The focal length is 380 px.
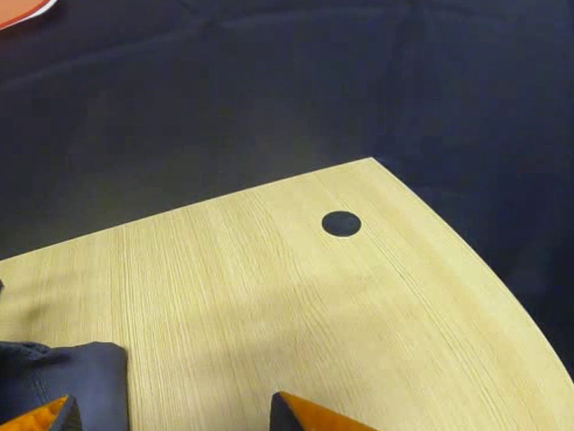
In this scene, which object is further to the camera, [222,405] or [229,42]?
[229,42]

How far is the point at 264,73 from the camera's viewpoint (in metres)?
0.428

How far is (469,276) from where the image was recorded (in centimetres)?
39.9

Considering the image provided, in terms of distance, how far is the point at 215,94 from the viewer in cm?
42.4

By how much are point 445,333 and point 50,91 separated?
19.92 inches

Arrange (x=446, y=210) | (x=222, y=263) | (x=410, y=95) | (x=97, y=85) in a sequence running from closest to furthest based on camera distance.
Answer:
1. (x=97, y=85)
2. (x=222, y=263)
3. (x=410, y=95)
4. (x=446, y=210)

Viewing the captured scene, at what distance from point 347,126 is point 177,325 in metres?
0.384

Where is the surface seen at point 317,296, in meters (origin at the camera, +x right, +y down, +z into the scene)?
(0.035, 0.094, 0.387)

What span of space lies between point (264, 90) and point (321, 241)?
219 millimetres

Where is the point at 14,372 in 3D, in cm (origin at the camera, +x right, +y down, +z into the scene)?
(-27.8, 19.1, 28.5)

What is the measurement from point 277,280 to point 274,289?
13 millimetres

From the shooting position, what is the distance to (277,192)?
54.4cm

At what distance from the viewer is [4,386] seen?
26.9cm

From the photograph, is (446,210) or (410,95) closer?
(410,95)

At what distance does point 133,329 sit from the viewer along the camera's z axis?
35.7 centimetres

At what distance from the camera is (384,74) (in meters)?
0.495

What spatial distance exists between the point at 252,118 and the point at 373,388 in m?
0.374

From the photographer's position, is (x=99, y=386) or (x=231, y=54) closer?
(x=99, y=386)

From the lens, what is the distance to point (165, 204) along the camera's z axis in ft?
1.677

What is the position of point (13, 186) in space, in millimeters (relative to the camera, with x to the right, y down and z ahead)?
(-348, -52, 389)

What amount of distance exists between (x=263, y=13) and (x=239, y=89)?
0.113m

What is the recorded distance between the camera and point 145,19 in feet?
1.072

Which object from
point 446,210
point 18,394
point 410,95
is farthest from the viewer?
point 446,210
